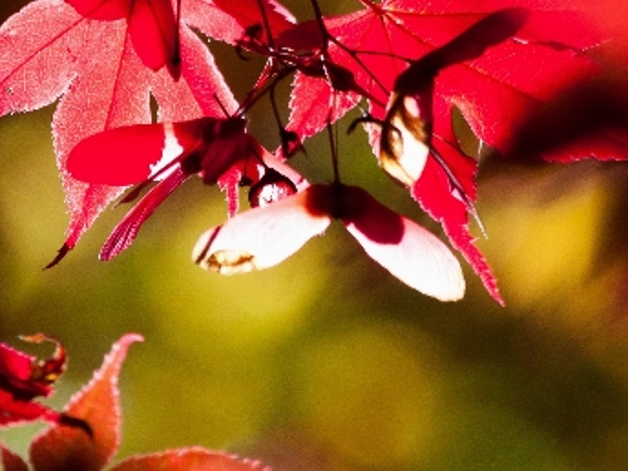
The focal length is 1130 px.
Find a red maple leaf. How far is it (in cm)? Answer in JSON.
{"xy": [473, 86], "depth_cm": 15.6}
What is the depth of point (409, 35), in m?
0.16
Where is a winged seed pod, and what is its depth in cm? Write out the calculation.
Position in the image: (314, 219)
Edge pixels: (201, 236), (453, 254)
Apparent size = √((453 - 201)² + (254 - 236)²) = 253 px
True size ≈ 3.1 cm
Depth = focal length × true size / apparent size = 1130 × 3.1 / 253 = 13.8 cm
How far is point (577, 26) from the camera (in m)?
0.15
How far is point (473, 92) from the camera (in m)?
0.16
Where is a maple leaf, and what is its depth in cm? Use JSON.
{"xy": [101, 33], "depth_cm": 17.0}
